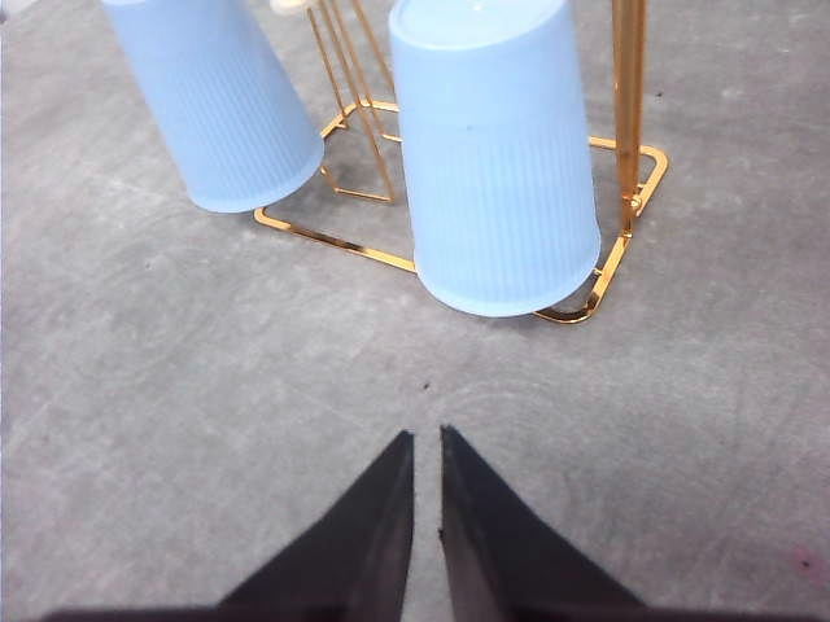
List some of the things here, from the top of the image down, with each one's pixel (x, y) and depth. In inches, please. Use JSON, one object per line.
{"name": "gold wire rack", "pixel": [625, 38], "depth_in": 8.6}
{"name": "light blue cup", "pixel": [237, 134], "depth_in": 11.5}
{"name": "light blue cup", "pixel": [497, 161], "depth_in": 7.8}

